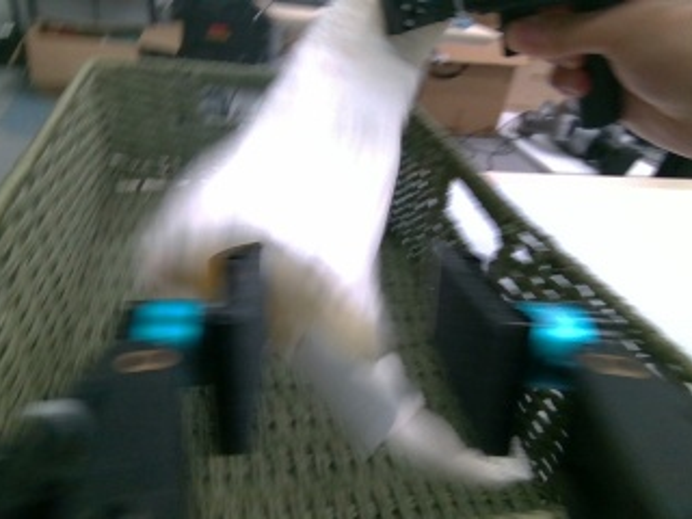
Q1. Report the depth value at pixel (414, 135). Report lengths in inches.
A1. Somewhere near 14.7 inches.

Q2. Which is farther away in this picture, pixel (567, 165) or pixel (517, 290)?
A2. Pixel (567, 165), I'd say.

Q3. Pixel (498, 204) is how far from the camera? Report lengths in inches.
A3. About 10.5 inches.

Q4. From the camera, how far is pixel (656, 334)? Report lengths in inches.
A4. It's 7.3 inches away.

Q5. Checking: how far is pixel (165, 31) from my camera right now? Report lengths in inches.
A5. Pixel (165, 31) sits about 97.9 inches away.

